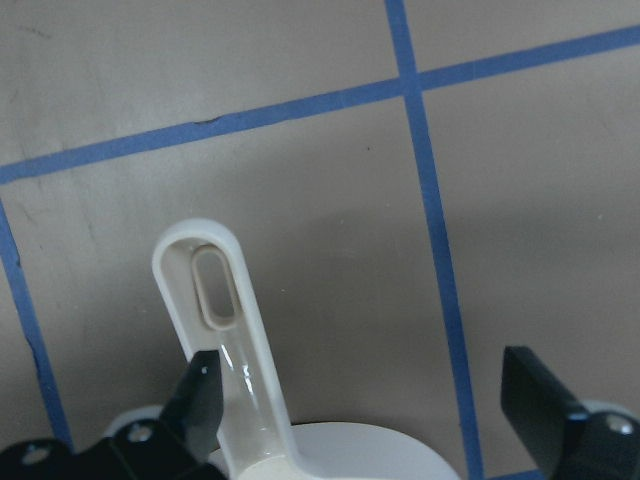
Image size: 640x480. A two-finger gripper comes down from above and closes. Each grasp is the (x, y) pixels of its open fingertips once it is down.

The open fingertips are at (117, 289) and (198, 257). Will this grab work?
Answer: No

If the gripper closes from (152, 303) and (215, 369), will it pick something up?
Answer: Yes

